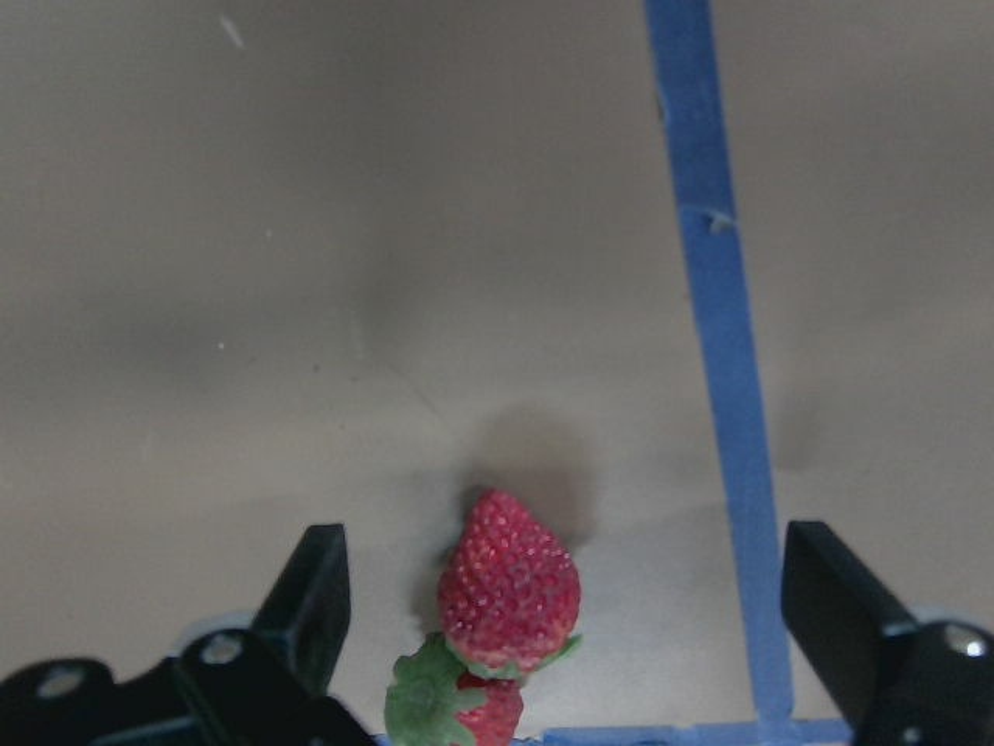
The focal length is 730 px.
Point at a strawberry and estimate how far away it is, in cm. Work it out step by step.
Position in the image: (508, 586)
Edge pixels: (451, 648), (557, 541)
Size in the image = √((557 − 451)² + (648 − 541)²) = 151 px
True size ≈ 3.1 cm
Distance from the camera = focal length × true size ÷ size in the image = 730 × 3.1 ÷ 151 = 15.0 cm
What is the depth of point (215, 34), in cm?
12.6
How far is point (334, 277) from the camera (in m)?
0.143
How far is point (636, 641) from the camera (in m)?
0.177
